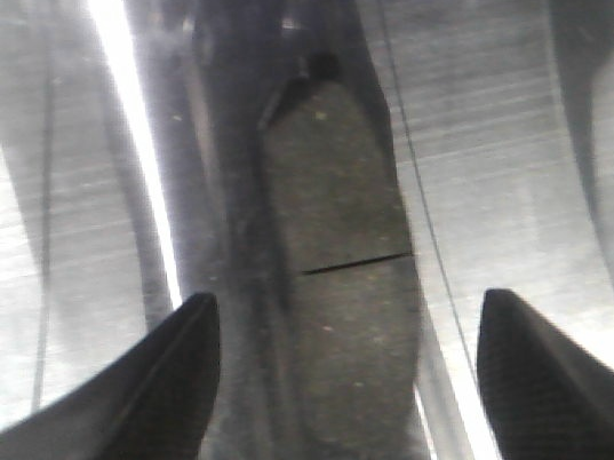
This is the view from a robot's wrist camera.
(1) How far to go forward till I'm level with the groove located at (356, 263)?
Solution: 0.044 m.
